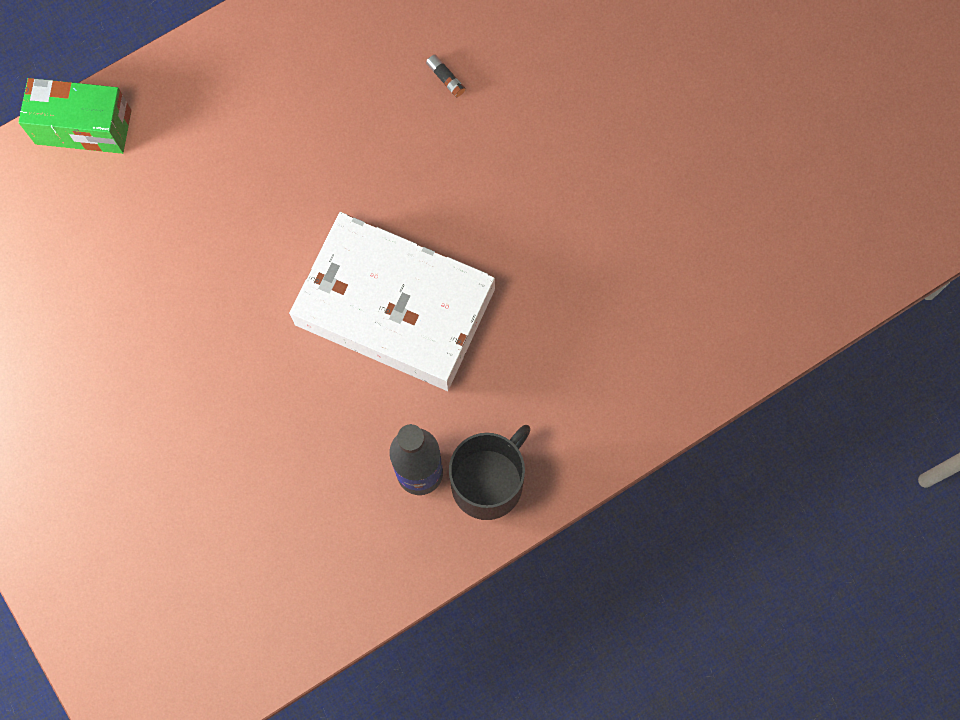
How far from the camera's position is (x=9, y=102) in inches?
114.96

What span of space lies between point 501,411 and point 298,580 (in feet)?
1.105

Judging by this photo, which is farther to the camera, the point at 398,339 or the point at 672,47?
the point at 672,47

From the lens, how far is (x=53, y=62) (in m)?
2.942

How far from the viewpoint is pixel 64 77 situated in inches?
115.50

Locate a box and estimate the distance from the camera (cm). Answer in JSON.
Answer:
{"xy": [75, 115], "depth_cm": 184.6}

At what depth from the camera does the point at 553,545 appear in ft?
8.815

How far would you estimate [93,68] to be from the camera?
2.938 metres

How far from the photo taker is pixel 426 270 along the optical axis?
5.929 ft

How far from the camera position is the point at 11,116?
291.2 cm

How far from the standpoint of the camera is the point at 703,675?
262.5 centimetres

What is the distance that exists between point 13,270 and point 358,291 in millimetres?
473

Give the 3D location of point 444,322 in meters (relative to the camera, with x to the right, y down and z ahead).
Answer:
(-0.045, -0.048, 1.790)

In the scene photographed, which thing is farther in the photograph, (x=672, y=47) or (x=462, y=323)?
(x=672, y=47)

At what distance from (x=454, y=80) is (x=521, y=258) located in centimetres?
26.7

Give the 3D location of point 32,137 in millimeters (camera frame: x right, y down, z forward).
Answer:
(-604, -300, 1890)

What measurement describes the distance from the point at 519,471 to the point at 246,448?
1.163 ft
